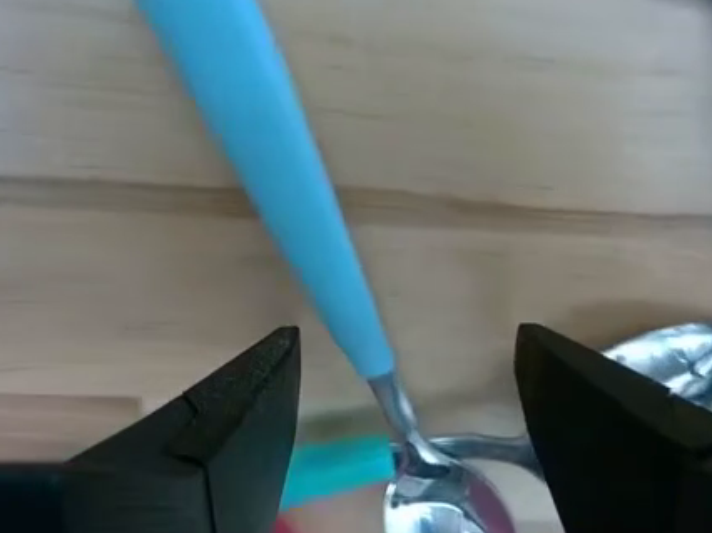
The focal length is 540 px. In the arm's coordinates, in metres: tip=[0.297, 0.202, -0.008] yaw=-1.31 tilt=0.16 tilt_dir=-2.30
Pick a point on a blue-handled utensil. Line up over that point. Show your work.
Blue-handled utensil: at (259, 147)
Where the gripper would land: (406, 329)
Error right in the picture ≈ -0.027 m
Error up in the picture ≈ 0.043 m
Picture right, in the arm's axes = (cos(yaw), sin(yaw)) = (cos(-1.31), sin(-1.31)) = (0.258, -0.966)
Picture up, in the arm's axes = (-sin(yaw), cos(yaw)) = (0.966, 0.258)
Move = error right × picture right + error up × picture up = -0.027 × (0.258, -0.966) + 0.043 × (0.966, 0.258) = (0.035, 0.037) m
Goal = tip + move = (0.297, 0.202) + (0.035, 0.037) = (0.332, 0.239) m
Length of the move = √(0.035² + 0.037²) = 0.051 m
Lined up before moving (within 0.02 m)? 0.051 ≥ 0.02, so no
